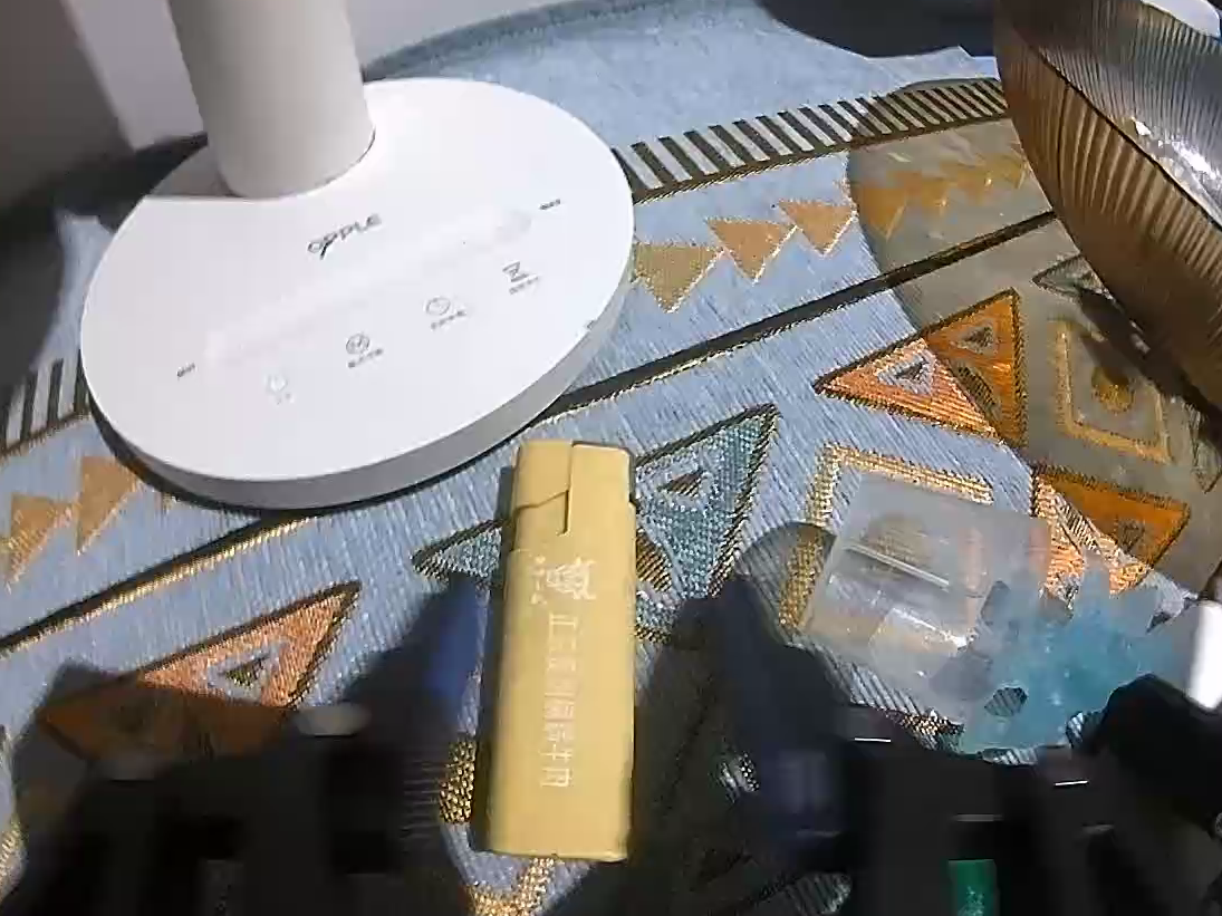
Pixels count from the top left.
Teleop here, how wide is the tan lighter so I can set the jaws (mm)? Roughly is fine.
23 millimetres.

